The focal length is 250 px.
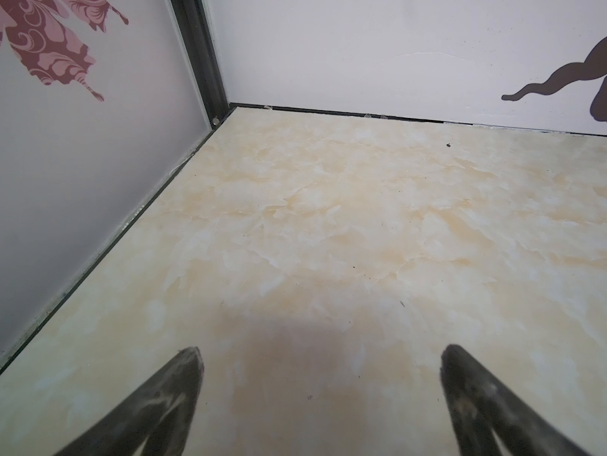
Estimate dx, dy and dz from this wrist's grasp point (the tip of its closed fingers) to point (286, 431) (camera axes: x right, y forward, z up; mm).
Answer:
(-14, 56, -62)

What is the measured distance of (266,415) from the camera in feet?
0.517

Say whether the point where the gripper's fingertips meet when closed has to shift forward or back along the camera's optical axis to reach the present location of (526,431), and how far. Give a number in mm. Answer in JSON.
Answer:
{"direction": "back", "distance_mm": 36}

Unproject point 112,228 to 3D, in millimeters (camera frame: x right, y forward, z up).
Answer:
(-217, 304, 0)

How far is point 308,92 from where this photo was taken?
41.7 centimetres

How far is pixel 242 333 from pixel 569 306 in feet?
0.802

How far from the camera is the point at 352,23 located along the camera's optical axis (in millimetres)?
342

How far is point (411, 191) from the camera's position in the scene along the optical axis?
0.891 feet

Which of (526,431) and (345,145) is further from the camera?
(345,145)

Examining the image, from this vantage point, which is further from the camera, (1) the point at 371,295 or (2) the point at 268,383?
(1) the point at 371,295

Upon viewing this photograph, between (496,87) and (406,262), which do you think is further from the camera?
(496,87)

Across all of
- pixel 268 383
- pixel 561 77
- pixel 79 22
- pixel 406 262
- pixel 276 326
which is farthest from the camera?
pixel 561 77

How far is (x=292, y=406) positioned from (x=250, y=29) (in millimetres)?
445

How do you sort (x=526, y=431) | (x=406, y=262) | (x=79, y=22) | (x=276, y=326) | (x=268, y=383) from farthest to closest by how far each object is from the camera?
1. (x=79, y=22)
2. (x=406, y=262)
3. (x=276, y=326)
4. (x=268, y=383)
5. (x=526, y=431)

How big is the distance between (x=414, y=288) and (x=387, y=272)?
0.078ft

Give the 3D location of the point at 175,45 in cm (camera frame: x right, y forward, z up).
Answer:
(-18.4, 36.8, 24.7)

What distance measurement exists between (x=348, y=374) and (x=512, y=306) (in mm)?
134

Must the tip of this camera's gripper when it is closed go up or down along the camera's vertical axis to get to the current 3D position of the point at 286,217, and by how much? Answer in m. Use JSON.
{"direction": "up", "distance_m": 0.058}

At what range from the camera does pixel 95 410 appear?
0.548ft

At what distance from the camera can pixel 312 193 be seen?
10.96 inches

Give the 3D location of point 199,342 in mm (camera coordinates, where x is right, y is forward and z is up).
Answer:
(-72, 187, -75)

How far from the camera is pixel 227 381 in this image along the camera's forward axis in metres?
0.170

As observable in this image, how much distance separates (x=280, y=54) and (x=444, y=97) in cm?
26.2

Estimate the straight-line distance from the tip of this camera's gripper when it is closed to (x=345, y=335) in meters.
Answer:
0.094

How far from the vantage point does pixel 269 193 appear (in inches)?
11.17

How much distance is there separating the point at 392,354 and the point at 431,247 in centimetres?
9.9

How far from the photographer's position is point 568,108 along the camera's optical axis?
340 mm
